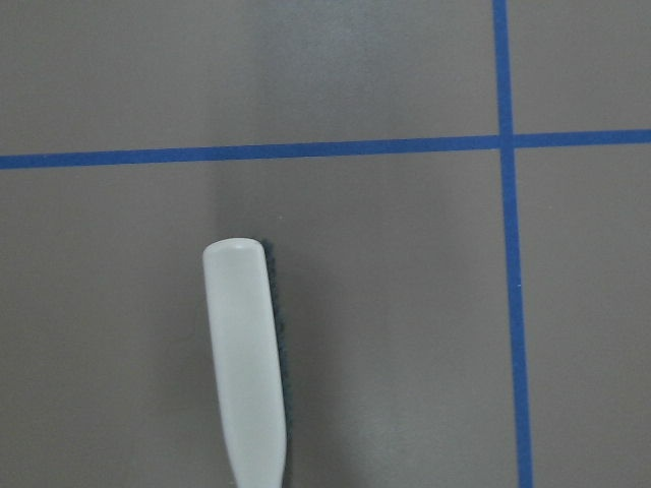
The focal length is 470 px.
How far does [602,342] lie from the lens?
1.073 ft

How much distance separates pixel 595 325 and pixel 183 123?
1.064 ft

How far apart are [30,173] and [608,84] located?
0.420 metres

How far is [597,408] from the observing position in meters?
0.326

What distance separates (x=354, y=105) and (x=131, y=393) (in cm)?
26.0

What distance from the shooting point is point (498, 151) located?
333 millimetres

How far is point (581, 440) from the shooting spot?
32.5 cm

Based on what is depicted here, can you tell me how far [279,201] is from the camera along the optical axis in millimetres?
336

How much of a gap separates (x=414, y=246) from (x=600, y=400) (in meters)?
0.167

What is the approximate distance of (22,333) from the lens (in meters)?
0.338

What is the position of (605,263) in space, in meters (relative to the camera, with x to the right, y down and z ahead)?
(0.195, 0.015, 0.329)

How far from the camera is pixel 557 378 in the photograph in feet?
1.073

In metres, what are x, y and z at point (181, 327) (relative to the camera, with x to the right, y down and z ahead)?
(-0.104, 0.061, 0.336)

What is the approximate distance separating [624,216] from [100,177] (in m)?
0.373

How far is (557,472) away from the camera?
32.5 cm

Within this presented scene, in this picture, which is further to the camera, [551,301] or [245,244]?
[551,301]

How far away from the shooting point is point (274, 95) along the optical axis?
0.338 metres

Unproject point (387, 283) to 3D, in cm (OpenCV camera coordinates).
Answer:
(4.3, 2.9, 33.2)

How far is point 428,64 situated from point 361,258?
0.482ft

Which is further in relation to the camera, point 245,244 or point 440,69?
point 440,69
